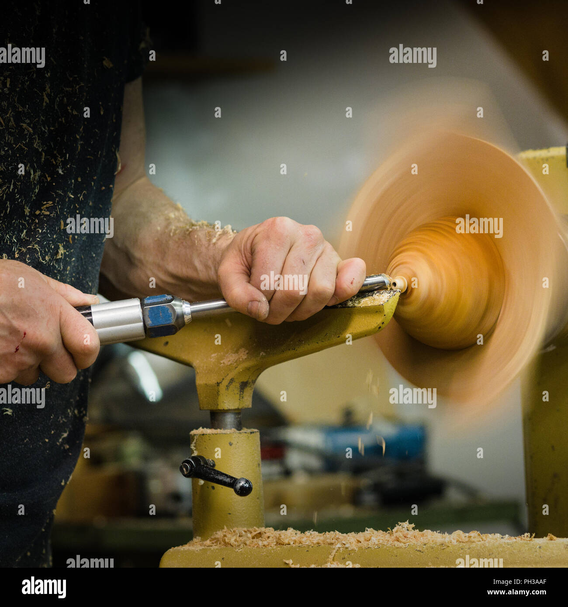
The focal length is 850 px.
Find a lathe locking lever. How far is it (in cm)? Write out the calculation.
Location: (214, 474)
Opposite edges: (181, 462), (251, 490)
Size in pixels = √((251 - 181)² + (490 - 462)²) = 75 px
Actual size ≈ 6.5 cm
Depth = focal length × actual size / size in pixels = 850 × 6.5 / 75 = 73.7 cm
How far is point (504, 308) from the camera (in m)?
0.791
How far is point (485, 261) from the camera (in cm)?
81.2
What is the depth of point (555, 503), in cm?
86.7
